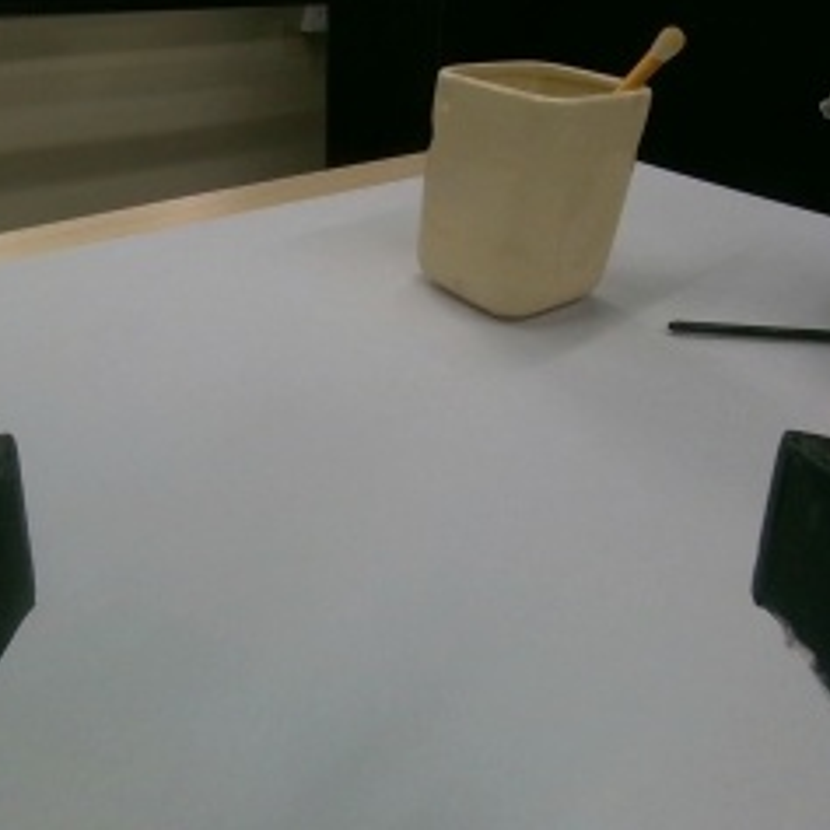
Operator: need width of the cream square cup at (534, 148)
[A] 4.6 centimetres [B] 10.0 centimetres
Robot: [B]
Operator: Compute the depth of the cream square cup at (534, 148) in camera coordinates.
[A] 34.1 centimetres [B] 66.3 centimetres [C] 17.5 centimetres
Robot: [A]
